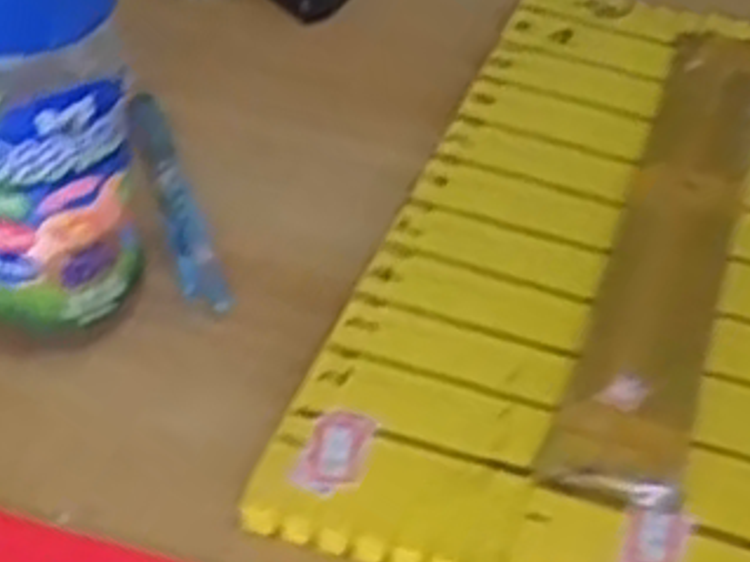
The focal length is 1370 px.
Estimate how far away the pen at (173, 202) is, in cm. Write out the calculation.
Opposite edges: (138, 90), (212, 311)
Real size across the view ≈ 8.7 cm
Size in the image = sqrt((212 - 138)^2 + (311 - 90)^2) = 233 px
Distance = focal length * real size / size in the image = 1370 * 8.7 / 233 = 51.2 cm
